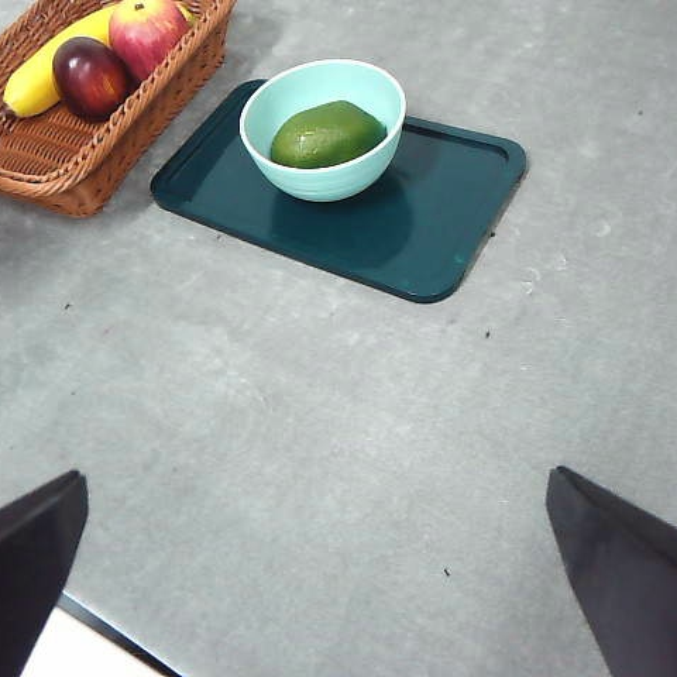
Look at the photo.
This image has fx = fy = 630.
tool tip to the olive-green avocado located at <327, 133> along axis:
37.6 cm.
TCP aim correction toward the olive-green avocado located at <327, 133>:
0.7 cm to the right; 4.3 cm up.
lateral correction for the dark tray located at <447, 212>:
Right.
forward distance from the fingertips along the gripper's pointing direction to the teal bowl located at <322, 174>:
33.8 cm.
EE-frame vertical error the teal bowl located at <322, 174>:
1.9 cm up.
